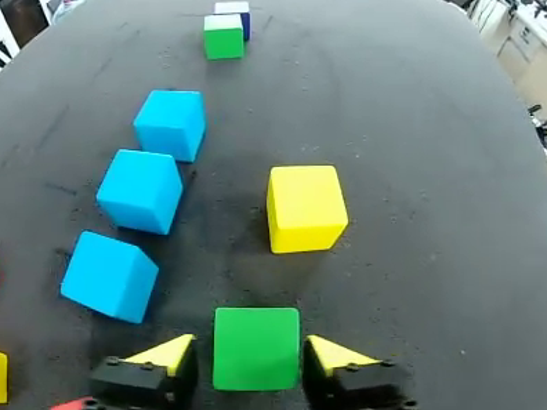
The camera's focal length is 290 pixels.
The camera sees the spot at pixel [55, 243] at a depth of 5.2 in.
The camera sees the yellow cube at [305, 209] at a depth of 4.7 in.
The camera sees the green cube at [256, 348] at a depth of 3.5 in.
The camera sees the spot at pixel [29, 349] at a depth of 3.9 in.
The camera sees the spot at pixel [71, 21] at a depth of 11.1 in.
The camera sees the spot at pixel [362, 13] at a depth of 11.9 in.
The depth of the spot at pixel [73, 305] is 4.6 in.
